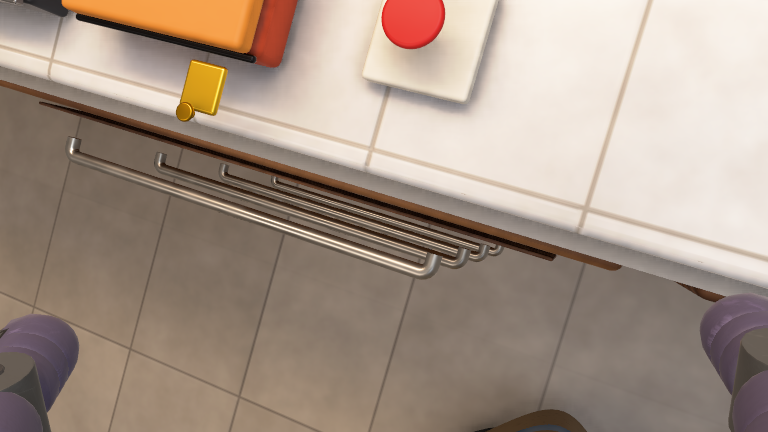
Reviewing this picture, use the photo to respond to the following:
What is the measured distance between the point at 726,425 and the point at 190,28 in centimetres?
126.6

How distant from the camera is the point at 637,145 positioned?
0.465m

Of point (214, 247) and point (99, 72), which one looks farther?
point (214, 247)

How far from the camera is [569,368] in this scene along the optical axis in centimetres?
134.6

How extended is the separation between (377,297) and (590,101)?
105.9 cm

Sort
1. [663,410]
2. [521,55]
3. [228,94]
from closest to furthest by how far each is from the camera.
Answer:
1. [521,55]
2. [228,94]
3. [663,410]

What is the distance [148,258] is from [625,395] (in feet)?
4.030

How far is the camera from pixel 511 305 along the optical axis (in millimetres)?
1386

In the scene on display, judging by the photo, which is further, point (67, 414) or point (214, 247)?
point (67, 414)

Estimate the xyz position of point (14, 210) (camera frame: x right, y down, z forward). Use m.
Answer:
(-1.081, -0.016, 1.826)

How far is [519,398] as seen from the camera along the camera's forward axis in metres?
1.377

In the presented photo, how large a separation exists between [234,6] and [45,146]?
5.133 feet

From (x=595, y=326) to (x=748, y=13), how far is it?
38.74 inches

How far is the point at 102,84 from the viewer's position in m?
0.616

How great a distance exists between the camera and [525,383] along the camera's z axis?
4.507ft

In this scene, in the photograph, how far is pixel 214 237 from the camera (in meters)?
1.620

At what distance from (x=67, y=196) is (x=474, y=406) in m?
1.256

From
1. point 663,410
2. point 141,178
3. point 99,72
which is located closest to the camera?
point 99,72

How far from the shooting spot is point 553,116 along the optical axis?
484mm

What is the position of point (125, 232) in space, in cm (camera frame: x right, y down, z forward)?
(-70.6, 4.5, 170.5)

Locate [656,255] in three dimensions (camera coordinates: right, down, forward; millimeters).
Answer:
(203, 29, 466)

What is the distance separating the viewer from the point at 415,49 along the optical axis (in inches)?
19.68

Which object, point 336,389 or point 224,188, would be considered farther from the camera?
point 336,389
